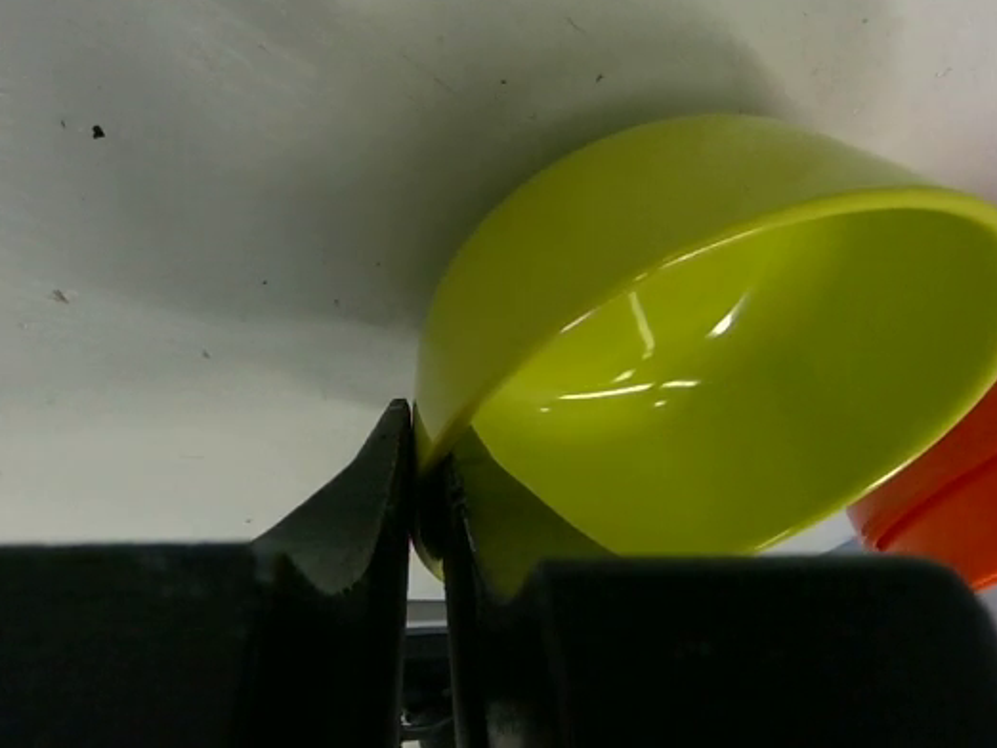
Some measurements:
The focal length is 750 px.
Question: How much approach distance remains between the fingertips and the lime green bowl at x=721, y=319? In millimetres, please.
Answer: 33 mm

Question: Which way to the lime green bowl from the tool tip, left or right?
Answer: right

